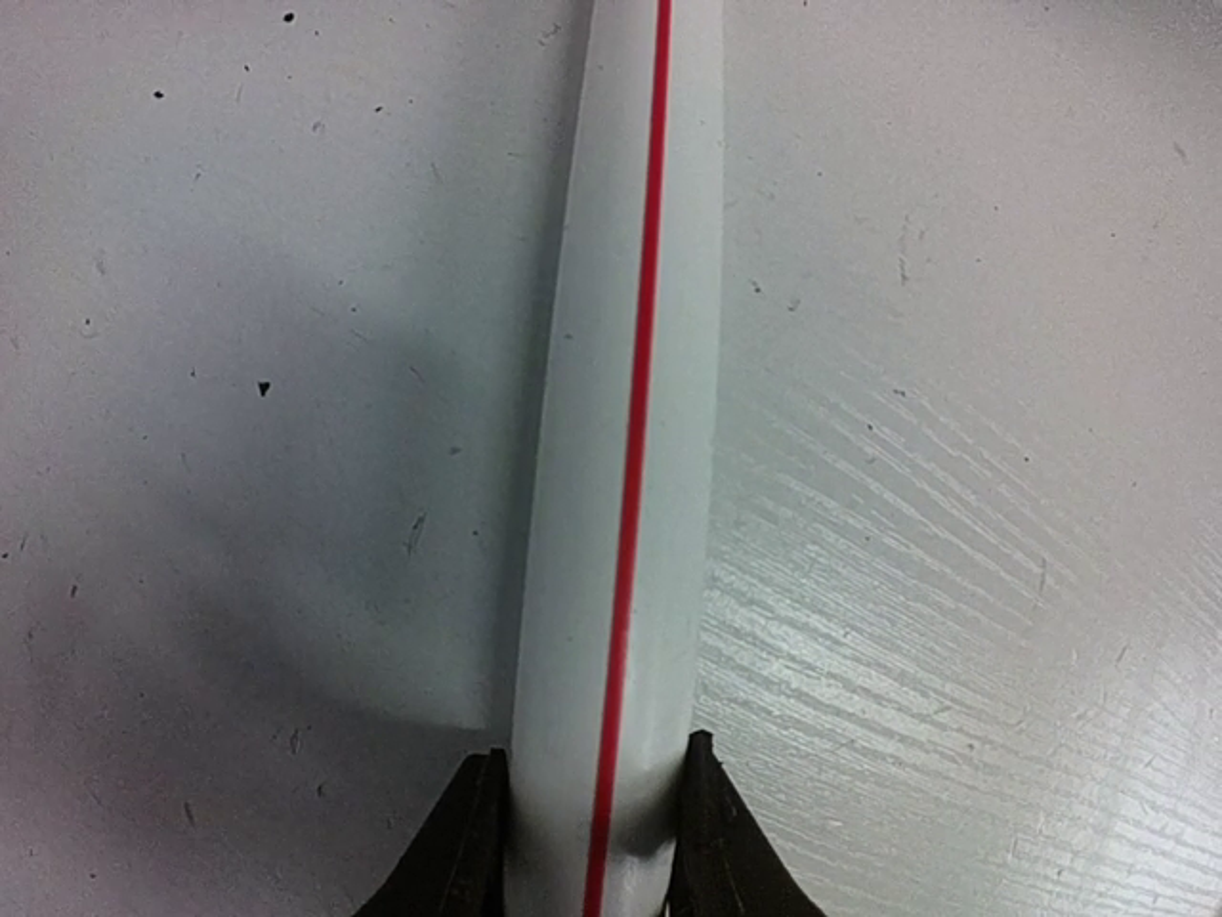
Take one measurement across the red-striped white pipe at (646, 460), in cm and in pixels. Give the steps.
Actual size ≈ 2.7 cm
Opposite edges: (541, 451), (708, 466)
Size in the image = √((708 − 541)² + (466 − 451)²) = 168 px
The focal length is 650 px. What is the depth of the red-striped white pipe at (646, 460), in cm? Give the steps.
Depth = focal length × actual size ÷ size in the image = 650 × 2.7 ÷ 168 = 10.4 cm
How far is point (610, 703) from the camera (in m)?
0.09
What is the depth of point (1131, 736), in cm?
10.1
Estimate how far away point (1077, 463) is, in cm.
11.0
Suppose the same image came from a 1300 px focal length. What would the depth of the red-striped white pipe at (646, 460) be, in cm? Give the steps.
Depth = focal length × actual size ÷ size in the image = 1300 × 2.7 ÷ 168 = 20.9 cm
